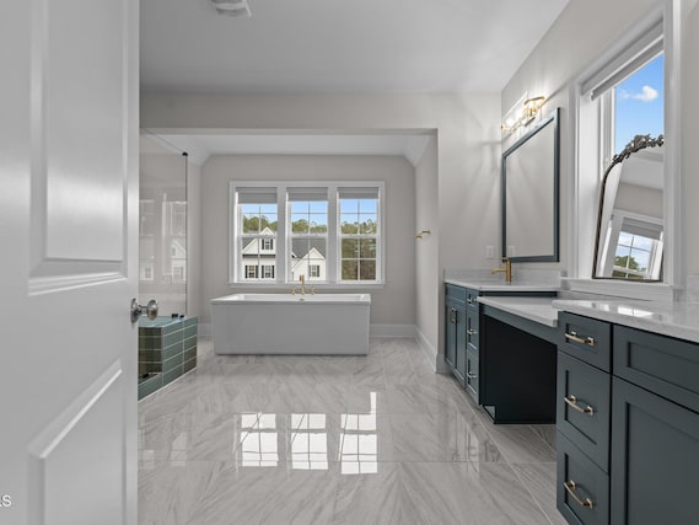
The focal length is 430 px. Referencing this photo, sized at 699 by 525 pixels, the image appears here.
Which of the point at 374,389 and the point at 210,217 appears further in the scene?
the point at 210,217

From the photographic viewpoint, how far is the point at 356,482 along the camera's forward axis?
6.89 feet

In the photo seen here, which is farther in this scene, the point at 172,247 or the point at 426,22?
the point at 172,247

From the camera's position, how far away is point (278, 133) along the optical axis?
4.41 m

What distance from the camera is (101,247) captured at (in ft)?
2.77

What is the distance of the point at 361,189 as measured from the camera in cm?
624

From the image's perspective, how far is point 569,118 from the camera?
272 centimetres

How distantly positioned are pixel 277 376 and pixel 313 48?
281 centimetres

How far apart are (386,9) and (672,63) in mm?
1756

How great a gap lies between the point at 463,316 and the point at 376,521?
6.22 feet

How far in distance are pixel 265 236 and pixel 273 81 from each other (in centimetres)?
273

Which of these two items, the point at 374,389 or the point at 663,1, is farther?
the point at 374,389

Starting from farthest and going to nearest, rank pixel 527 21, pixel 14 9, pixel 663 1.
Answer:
1. pixel 527 21
2. pixel 663 1
3. pixel 14 9

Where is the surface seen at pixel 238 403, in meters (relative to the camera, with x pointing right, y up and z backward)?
(-0.82, -1.06, -3.27)

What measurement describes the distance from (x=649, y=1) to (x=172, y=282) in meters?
4.14

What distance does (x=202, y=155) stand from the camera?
6.02 metres

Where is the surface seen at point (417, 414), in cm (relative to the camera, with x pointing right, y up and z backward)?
(47, -106, -300)

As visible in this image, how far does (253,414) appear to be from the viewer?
303cm

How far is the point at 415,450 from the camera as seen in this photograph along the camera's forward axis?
7.98 ft

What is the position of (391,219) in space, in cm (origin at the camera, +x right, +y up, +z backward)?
(60, 61, -616)

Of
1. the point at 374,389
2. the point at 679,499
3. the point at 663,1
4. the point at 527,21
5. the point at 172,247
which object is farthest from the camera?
the point at 172,247

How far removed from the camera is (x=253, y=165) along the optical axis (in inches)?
246

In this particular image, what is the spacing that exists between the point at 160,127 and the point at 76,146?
402cm
